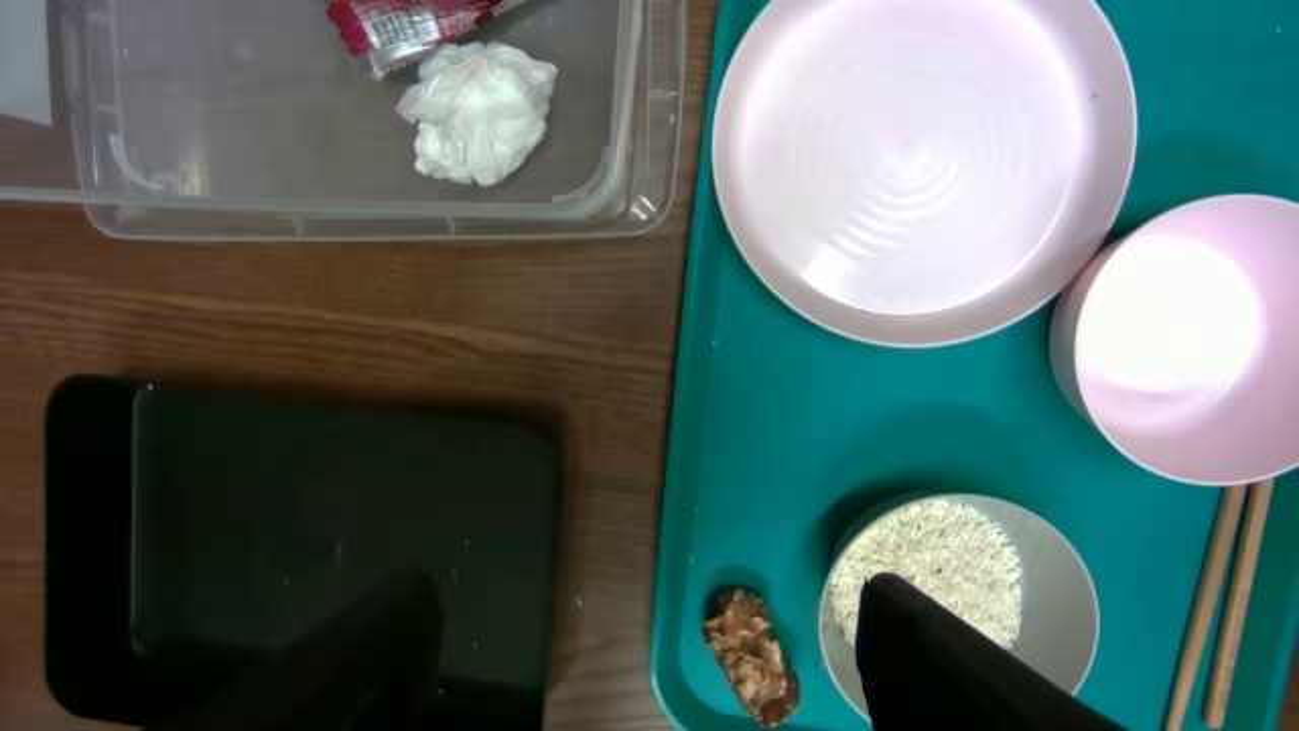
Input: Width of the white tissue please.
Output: roughly 7.4 cm
